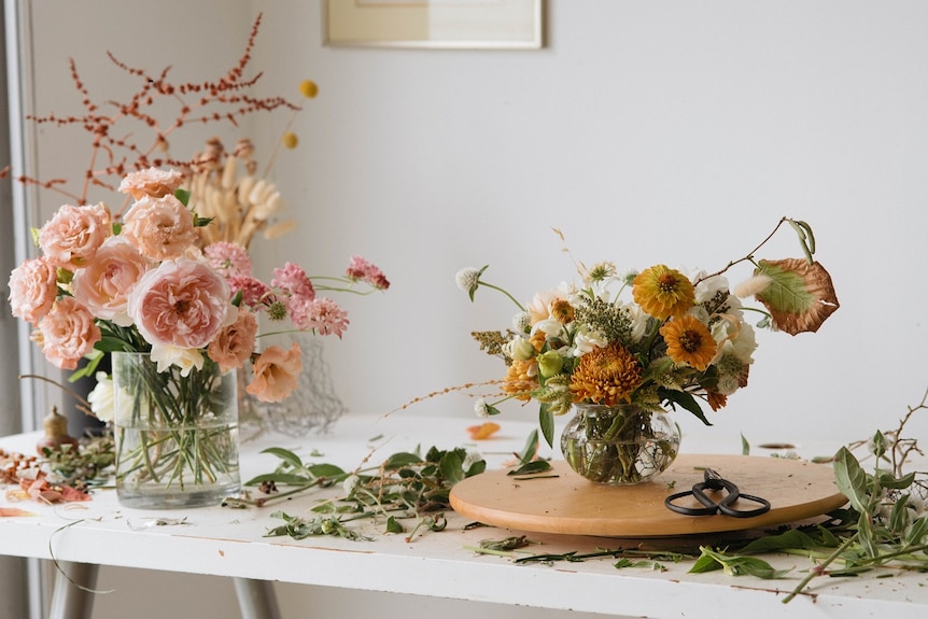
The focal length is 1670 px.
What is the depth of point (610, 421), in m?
1.912
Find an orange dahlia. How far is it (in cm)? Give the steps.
Position in the image: (606, 376)
Edge pixels: (571, 389), (638, 364)
Size in the image = sqrt((638 - 571)^2 + (389 - 364)^2) = 72 px
Real size ≈ 8.0 cm
Depth = focal length * real size / size in the image = 1670 * 8.0 / 72 = 185.6 cm
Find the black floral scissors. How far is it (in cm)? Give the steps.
Position in the image: (716, 505)
Edge pixels: (668, 496), (769, 503)
Size in the image = sqrt((769 - 668)^2 + (503 - 496)^2) = 101 px
Real size ≈ 11.1 cm
Depth = focal length * real size / size in the image = 1670 * 11.1 / 101 = 183.5 cm
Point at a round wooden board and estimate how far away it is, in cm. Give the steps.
Position in the image: (645, 500)
Edge pixels: (454, 506), (839, 493)
Size in the image = sqrt((839 - 454)^2 + (506 - 493)^2) = 385 px
Real size ≈ 43.3 cm
Depth = focal length * real size / size in the image = 1670 * 43.3 / 385 = 187.8 cm
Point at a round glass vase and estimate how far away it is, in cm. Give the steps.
Position in the image: (173, 434)
Edge pixels: (146, 353), (192, 506)
Size in the image = sqrt((192 - 146)^2 + (506 - 353)^2) = 160 px
Real size ≈ 19.7 cm
Depth = focal length * real size / size in the image = 1670 * 19.7 / 160 = 205.6 cm
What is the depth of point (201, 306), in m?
1.949
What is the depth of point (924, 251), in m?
2.790
